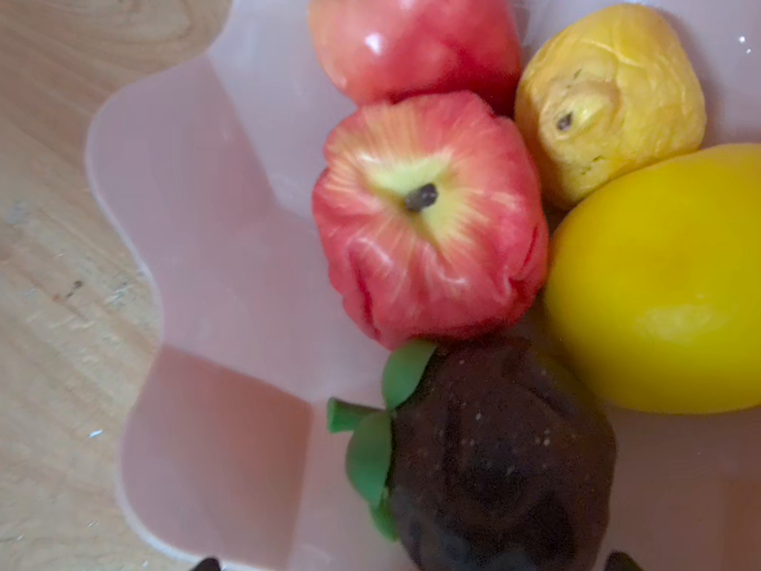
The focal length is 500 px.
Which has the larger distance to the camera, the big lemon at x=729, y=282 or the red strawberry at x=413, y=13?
The red strawberry.
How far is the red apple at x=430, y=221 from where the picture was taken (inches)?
5in.
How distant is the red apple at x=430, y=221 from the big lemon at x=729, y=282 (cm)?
7cm.
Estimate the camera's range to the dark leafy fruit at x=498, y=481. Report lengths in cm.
10cm.
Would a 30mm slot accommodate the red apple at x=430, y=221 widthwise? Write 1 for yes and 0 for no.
0
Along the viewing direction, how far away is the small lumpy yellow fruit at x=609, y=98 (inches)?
5in.
